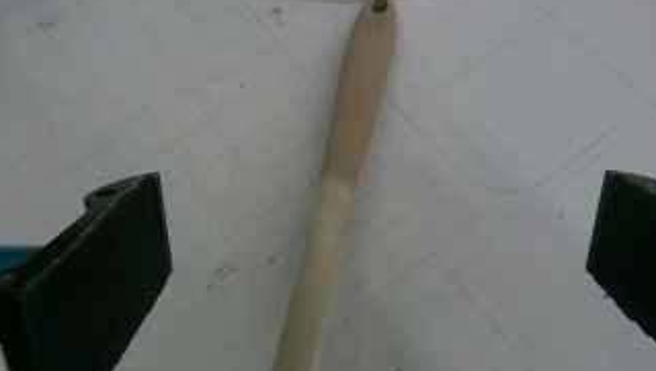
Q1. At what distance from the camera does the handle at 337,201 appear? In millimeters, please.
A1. 200

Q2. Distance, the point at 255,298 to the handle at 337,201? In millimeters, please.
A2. 54

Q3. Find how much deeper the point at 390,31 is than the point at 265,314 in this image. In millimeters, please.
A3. 37

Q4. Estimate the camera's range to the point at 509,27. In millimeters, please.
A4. 233

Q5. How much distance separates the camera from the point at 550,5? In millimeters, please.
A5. 237

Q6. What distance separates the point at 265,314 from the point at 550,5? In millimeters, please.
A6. 217

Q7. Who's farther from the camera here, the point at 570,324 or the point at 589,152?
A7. point at 589,152

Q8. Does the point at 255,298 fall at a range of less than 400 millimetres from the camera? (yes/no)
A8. Yes

